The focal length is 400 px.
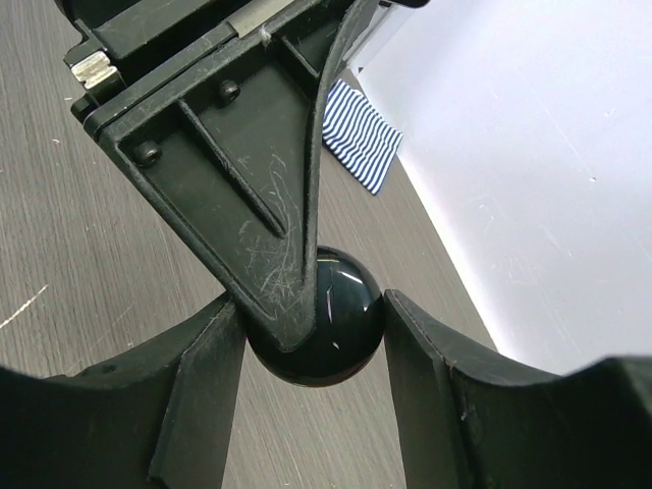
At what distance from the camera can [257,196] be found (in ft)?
0.397

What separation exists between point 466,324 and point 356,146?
32.6cm

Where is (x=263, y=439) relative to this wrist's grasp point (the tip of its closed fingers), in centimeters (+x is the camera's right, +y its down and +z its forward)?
(-4.6, 14.2, 18.5)

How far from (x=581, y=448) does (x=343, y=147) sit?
1.974ft

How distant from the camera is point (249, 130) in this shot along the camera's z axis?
12.2 centimetres

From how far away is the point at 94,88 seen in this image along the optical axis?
0.099m

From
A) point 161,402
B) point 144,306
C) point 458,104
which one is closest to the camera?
point 161,402

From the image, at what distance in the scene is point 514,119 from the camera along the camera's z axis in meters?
0.631

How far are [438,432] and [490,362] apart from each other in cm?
1.7

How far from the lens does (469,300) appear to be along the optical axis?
2.142 feet

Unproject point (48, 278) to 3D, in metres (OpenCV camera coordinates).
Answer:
(-0.203, 0.022, 0.296)

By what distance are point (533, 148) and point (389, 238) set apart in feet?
0.876

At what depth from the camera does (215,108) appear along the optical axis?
0.119 meters

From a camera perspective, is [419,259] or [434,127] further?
[434,127]

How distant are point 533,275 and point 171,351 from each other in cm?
64.8

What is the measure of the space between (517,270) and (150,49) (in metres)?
0.648

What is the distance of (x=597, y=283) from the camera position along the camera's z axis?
56.2 centimetres

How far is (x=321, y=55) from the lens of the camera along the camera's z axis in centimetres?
12.7

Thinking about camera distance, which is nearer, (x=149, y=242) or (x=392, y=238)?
(x=149, y=242)

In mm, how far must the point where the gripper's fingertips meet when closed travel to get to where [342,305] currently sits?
18

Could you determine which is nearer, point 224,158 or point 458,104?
point 224,158

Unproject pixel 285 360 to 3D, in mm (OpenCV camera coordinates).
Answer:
(-11, 36, 131)

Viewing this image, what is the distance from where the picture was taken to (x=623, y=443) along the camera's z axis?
36 millimetres

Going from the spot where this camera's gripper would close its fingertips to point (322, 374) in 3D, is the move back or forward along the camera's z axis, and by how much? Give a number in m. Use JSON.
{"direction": "back", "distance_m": 0.018}

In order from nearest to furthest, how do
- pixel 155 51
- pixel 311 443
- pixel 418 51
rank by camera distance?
pixel 155 51, pixel 311 443, pixel 418 51

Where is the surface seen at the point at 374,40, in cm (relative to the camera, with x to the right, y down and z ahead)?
(10.9, -42.3, 80.5)

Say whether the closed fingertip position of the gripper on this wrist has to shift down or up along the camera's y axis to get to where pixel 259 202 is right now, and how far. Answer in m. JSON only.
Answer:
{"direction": "up", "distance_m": 0.032}
